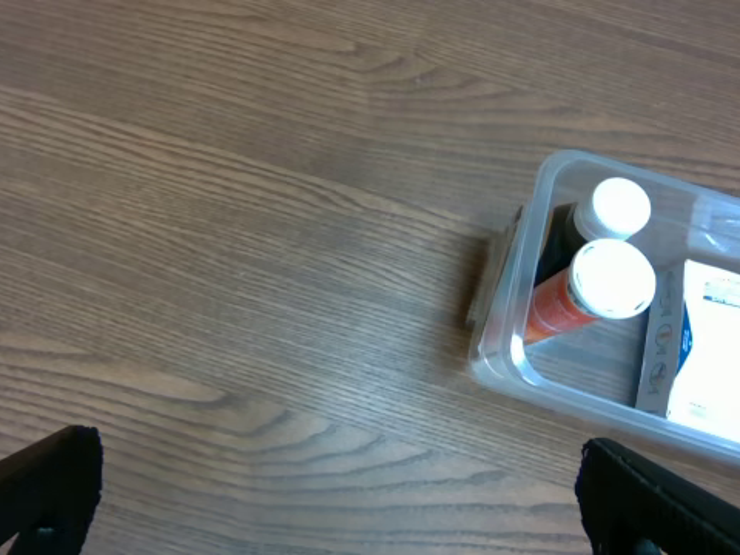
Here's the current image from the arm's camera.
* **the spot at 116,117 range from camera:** 0.350 metres.
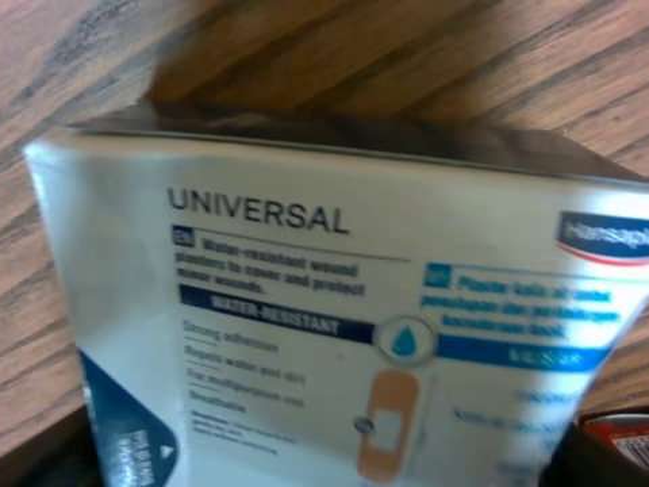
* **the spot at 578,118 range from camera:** 0.089 metres.
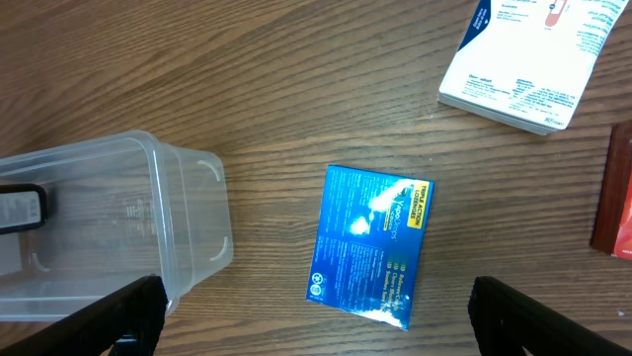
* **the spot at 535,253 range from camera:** 0.234 metres.
